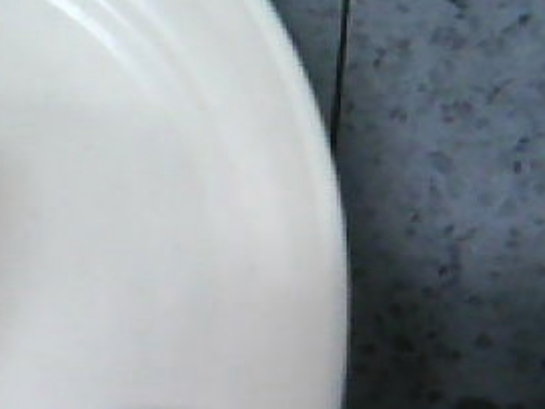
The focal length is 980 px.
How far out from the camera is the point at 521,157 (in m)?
0.153

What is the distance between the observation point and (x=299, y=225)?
0.410 feet

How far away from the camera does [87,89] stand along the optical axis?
0.525 ft

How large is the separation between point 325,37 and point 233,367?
6.3 cm

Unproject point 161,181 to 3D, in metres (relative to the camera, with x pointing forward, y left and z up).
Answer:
(0.150, 0.017, 0.004)

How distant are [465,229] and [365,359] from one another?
2.5 centimetres

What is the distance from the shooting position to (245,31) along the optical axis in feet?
0.452

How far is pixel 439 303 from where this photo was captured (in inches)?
5.70

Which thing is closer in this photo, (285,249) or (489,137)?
(285,249)

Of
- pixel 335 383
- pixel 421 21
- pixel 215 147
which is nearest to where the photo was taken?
pixel 335 383

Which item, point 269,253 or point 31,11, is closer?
point 269,253

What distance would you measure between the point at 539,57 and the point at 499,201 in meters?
0.027

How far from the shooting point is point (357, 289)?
0.148 m

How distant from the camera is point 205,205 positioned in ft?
0.471

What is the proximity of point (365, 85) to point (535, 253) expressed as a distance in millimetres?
39

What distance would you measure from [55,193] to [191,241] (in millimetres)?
27

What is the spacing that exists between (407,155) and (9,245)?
0.211 ft

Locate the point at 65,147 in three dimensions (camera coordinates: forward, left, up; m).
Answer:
(0.158, 0.033, 0.009)

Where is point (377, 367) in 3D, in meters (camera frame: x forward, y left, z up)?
(0.142, -0.015, -0.024)

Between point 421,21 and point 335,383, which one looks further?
point 421,21

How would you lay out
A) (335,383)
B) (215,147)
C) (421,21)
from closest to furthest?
(335,383) → (215,147) → (421,21)

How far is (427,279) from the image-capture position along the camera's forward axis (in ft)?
0.481

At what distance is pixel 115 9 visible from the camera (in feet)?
0.521
